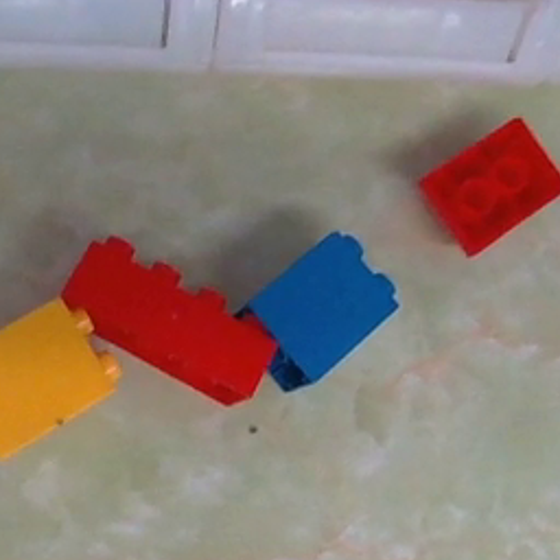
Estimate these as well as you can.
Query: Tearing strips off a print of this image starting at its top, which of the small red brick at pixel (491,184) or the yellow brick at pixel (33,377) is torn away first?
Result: the small red brick
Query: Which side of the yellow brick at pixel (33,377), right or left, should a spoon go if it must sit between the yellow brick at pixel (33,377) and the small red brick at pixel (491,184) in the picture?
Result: right
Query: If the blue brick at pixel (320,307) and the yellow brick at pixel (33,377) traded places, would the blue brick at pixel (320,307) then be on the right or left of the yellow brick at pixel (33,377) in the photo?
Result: left
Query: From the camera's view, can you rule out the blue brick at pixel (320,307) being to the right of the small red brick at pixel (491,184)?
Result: yes
